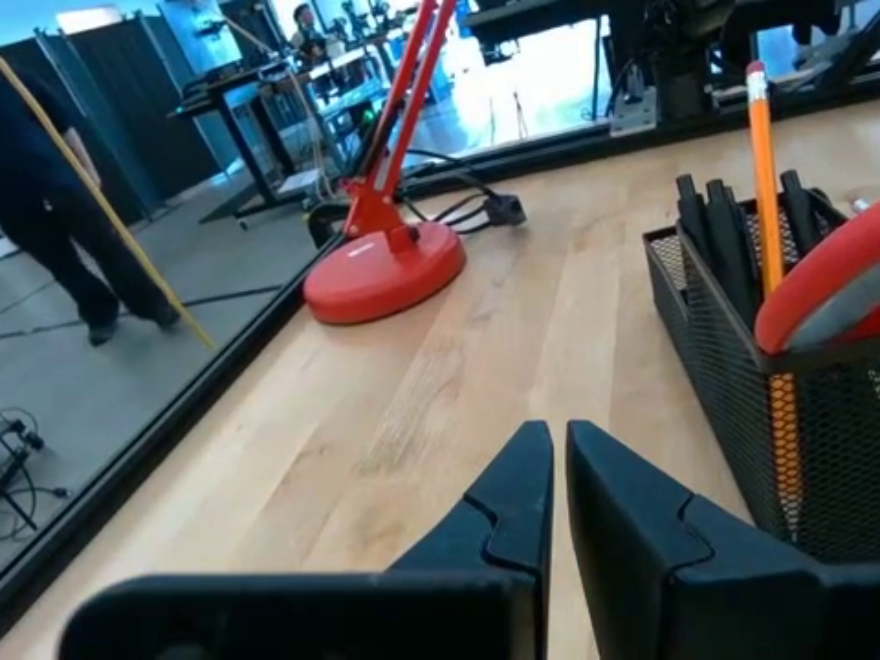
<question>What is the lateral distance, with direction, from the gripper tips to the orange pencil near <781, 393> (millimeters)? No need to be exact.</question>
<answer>71 mm right</answer>
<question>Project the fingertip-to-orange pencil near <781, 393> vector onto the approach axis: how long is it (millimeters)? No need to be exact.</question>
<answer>56 mm</answer>
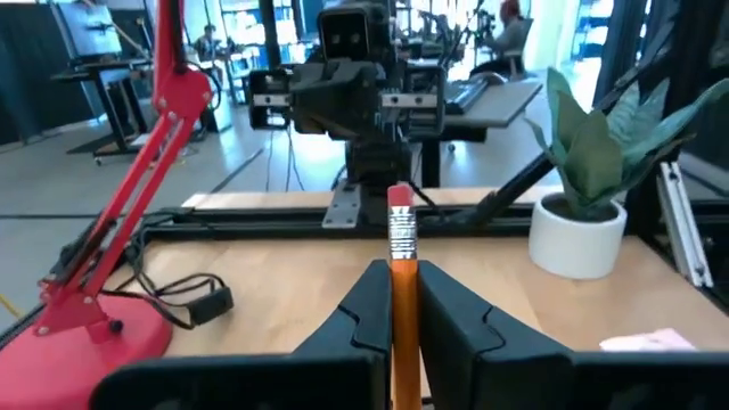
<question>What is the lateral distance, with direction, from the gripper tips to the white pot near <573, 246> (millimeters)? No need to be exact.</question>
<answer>220 mm right</answer>
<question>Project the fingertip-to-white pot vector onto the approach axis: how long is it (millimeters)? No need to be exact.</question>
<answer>277 mm</answer>
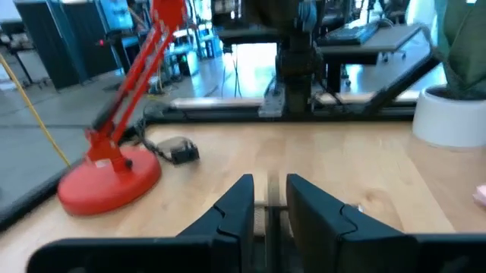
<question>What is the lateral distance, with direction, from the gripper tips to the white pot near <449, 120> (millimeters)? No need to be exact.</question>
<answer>286 mm right</answer>
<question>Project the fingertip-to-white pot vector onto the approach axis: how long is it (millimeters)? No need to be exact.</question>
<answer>246 mm</answer>
